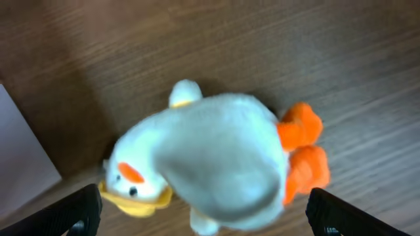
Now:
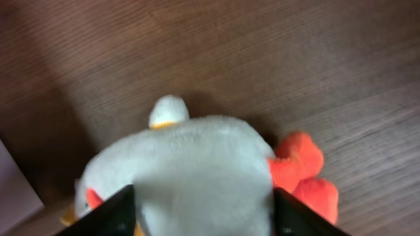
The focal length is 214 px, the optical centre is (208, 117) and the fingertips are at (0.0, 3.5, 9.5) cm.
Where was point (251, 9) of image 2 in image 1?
[252, 10]
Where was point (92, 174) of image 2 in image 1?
[122, 149]
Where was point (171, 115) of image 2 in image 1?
[189, 96]
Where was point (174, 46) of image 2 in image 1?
[186, 39]
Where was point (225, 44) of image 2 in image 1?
[230, 40]
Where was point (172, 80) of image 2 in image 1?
[183, 68]
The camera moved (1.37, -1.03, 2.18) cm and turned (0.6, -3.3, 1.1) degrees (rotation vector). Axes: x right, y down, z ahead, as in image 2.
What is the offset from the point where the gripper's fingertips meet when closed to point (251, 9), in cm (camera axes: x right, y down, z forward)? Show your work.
Match in image 1: (252, 10)
Lens distortion: small
Corrected for the turn = (252, 10) rotated by (-0.6, 3.3, -1.1) degrees = (263, 10)
Disparity in x = 263 - 251 = 12 px
Pixels from centre = 263 - 208 = 55 px
Depth = (focal length * move right - pixels from centre * move ahead) / disparity = (214 * 1.37 - 55 * 2.18) / 12 = (293.18 - 119.9) / 12 = 173.28 / 12 = 14.4 cm
Right of the camera = (x - centre x) * depth / focal length = (251 - 208) * 14.4 / 214 = 2.9 cm
Down from the camera = (y - centre y) * depth / focal length = (9 - 117) * 14.4 / 214 = -7.3 cm
From the fingertips = (right, down, depth) - fingertips = (2.9, -7.3, 14.4) - (0.0, 3.5, 9.5) = (2.9, -10.8, 4.9) cm
Between the fingers? no
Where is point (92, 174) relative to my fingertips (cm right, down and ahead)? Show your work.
Match in image 1: (122, 149)
Lens distortion: small
Corrected for the turn = (122, 149) rotated by (-0.6, 3.3, -1.1) degrees = (137, 152)
Disparity in x = 137 - 92 = 45 px
Pixels from centre = 137 - 208 = -71 px
Depth = (focal length * move right - pixels from centre * move ahead) / disparity = (214 * 1.37 - (-71) * 2.18) / 45 = (293.18 - (-154.78)) / 45 = 447.96 / 45 = 10.0 cm
Right of the camera = (x - centre x) * depth / focal length = (92 - 208) * 10.0 / 214 = -5.4 cm
Down from the camera = (y - centre y) * depth / focal length = (174 - 117) * 10.0 / 214 = 2.7 cm
From the fingertips = (right, down, depth) - fingertips = (-5.4, 2.7, 10.0) - (0.0, 3.5, 9.5) = (-5.4, -0.8, 0.5) cm
Between the fingers? no
